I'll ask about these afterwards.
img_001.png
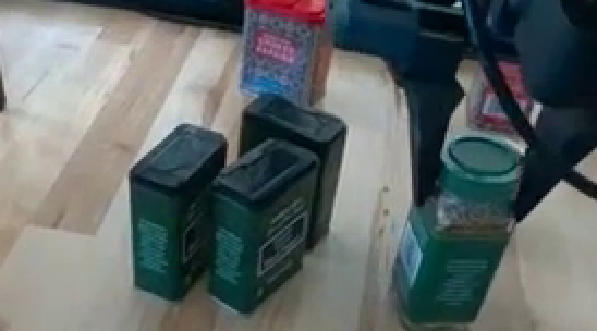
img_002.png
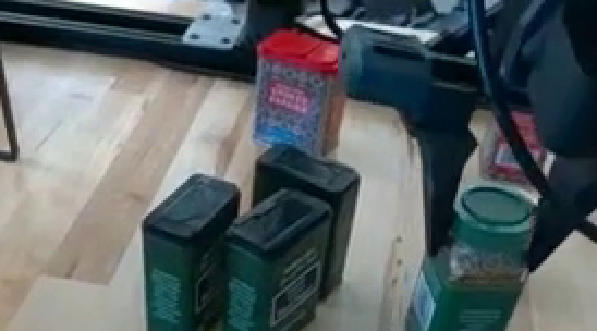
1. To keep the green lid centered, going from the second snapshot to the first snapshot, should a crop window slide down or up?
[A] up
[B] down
[A] up
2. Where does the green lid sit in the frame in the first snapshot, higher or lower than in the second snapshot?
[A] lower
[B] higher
[B] higher
